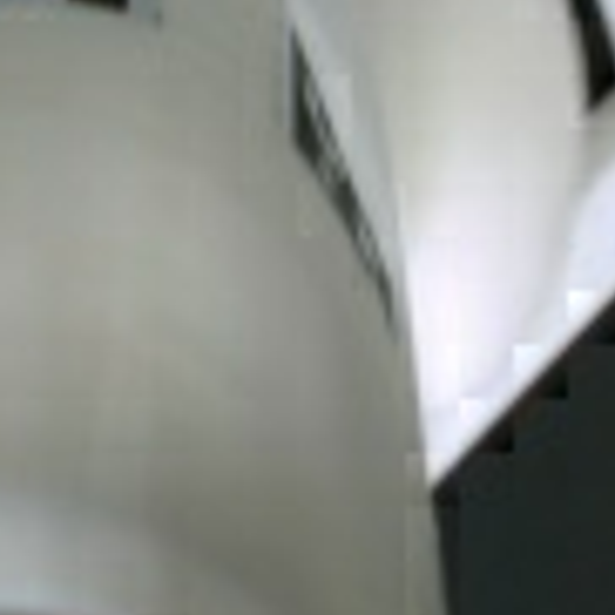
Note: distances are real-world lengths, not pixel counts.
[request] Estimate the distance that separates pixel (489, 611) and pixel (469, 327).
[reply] 0.184 metres.
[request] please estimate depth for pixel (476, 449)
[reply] 0.347 metres.
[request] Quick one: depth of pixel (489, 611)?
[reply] 0.358 metres.
